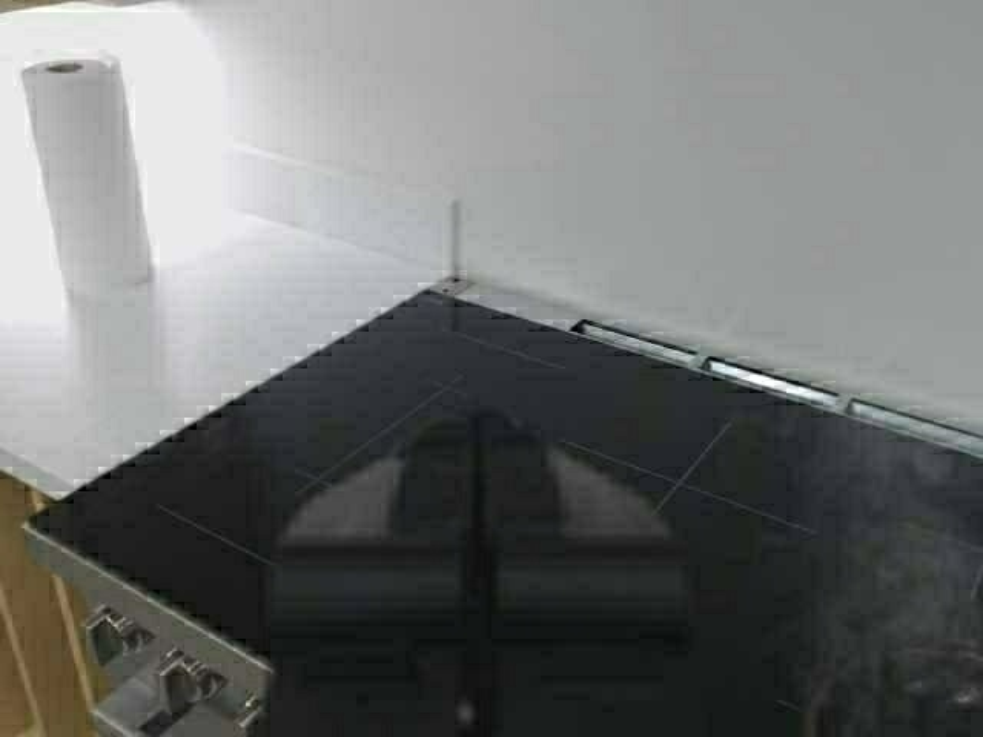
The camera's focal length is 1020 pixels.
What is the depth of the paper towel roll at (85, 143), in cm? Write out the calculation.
True size ≈ 26.3 cm
Endpoints: (69, 60), (113, 288)
Size in the image = √((113 - 69)² + (288 - 60)²) = 232 px
Depth = focal length · true size / size in the image = 1020 · 26.3 / 232 = 115.6 cm
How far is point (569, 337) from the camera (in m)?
1.16
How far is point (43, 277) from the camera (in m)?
1.28
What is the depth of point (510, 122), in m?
1.16
